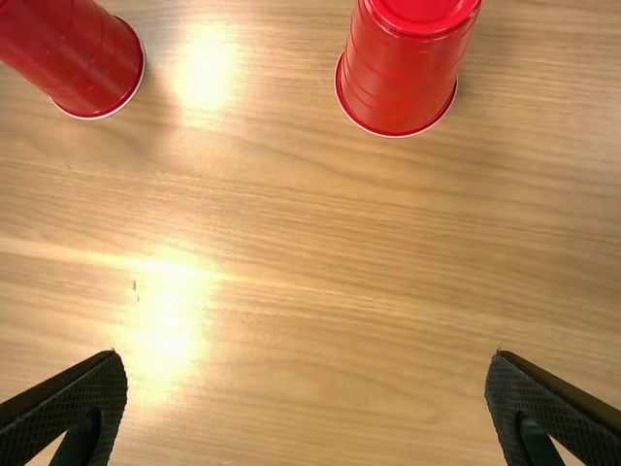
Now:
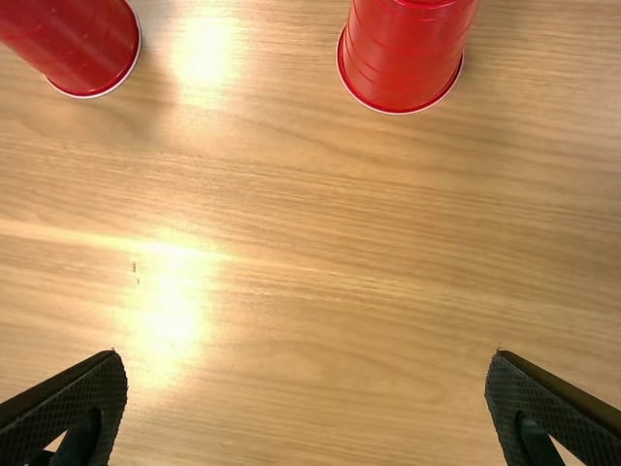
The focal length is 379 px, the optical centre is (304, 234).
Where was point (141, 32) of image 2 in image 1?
[145, 56]
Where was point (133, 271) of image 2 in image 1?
[133, 289]
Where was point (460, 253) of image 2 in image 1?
[456, 273]
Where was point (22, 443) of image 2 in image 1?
on the gripper
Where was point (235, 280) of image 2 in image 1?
[234, 298]
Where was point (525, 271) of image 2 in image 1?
[520, 291]
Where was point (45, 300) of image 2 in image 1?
[45, 317]
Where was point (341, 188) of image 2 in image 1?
[339, 209]
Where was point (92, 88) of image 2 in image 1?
[97, 110]
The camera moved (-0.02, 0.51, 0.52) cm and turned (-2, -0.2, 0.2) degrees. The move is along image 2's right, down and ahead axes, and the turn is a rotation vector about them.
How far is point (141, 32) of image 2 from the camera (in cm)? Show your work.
In image 1: (145, 56)
Lens distortion: small
Without the rotation = (145, 56) rotated by (2, 0.2, -0.2) degrees = (143, 40)
Parallax in y = 40 − 32 = 8 px, too small to triangulate
Depth ≈ 31.9 cm
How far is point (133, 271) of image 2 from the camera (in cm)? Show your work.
In image 1: (133, 289)
Lens distortion: small
Without the rotation = (133, 289) rotated by (2, 0.2, -0.2) degrees = (136, 276)
Parallax in y = 276 − 271 = 5 px, too small to triangulate
Depth ≈ 31.5 cm
